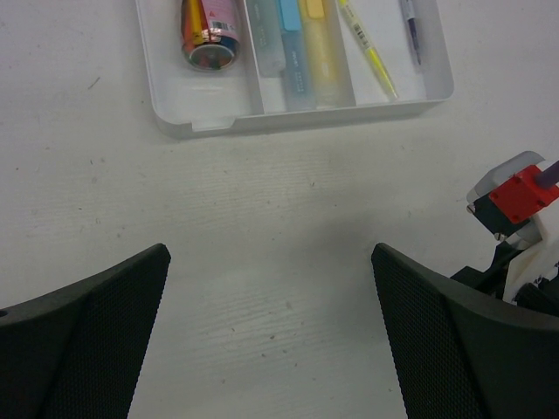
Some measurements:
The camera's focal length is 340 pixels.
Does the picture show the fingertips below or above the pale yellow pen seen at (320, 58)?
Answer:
below
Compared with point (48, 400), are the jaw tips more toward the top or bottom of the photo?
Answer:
top
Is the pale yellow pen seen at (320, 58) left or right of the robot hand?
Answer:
right
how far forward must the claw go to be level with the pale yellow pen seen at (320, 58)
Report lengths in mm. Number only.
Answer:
215
